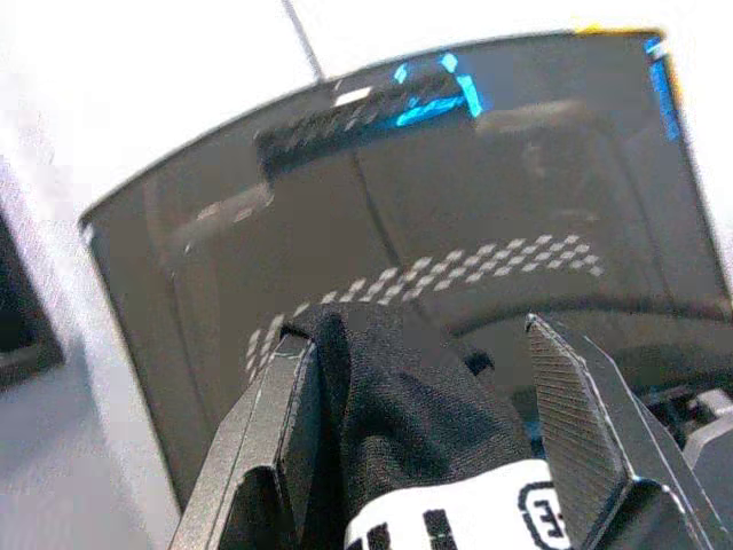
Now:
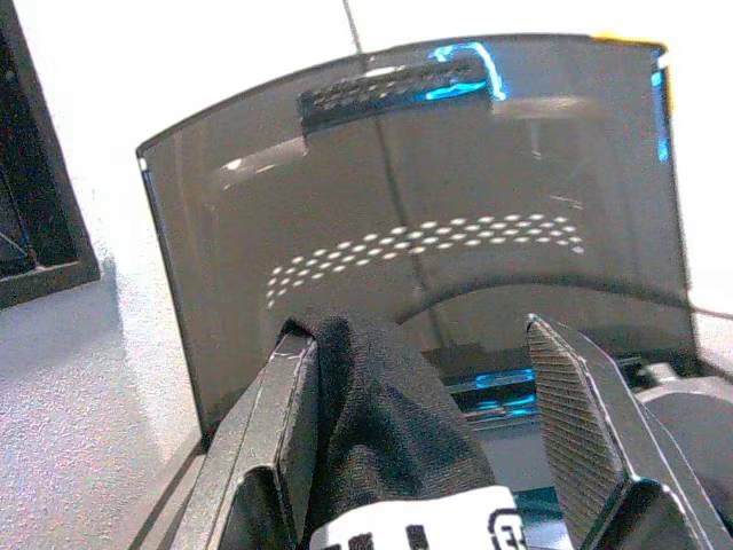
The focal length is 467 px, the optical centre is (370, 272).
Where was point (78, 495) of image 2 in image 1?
out of view
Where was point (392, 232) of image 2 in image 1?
[382, 275]
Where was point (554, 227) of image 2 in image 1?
[565, 248]
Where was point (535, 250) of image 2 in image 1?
[546, 278]
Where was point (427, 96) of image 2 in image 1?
[400, 120]
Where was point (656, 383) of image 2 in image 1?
[714, 415]
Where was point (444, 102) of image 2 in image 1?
[421, 124]
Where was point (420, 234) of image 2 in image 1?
[414, 274]
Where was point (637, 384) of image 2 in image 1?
[690, 417]
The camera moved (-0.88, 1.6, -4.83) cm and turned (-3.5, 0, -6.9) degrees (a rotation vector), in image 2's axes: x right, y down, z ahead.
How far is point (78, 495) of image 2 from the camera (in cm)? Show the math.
Match in image 1: out of view, so can't triangulate
Depth: about 43.5 cm
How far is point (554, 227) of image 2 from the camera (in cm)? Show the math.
Match in image 1: (565, 248)
Lens distortion: small
With the camera's turn undone = (565, 248) rotated by (3.5, 0, 6.9) degrees = (569, 243)
Shift in y = 243 - 227 = 16 px
Pixels from centre = 243 - 272 = -29 px
Depth = (focal length * move down - pixels from centre * move ahead) / shift = (467 * 1.6 - (-29) * (-4.83)) / 16 = (747.2 - 140.07) / 16 = 607.13 / 16 = 37.9 cm
